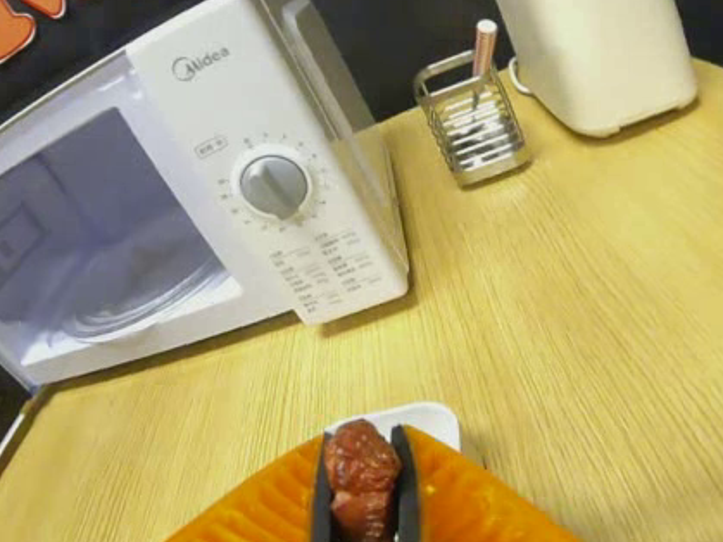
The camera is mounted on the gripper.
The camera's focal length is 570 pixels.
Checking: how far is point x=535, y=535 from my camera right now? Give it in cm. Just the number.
9.0
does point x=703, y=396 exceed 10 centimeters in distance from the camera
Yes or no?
yes
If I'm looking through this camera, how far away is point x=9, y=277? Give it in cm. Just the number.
47.5
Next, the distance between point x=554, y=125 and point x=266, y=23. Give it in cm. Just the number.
32.3
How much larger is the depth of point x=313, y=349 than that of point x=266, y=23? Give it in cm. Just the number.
12.6
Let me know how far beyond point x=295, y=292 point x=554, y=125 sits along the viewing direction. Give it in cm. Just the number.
12.2
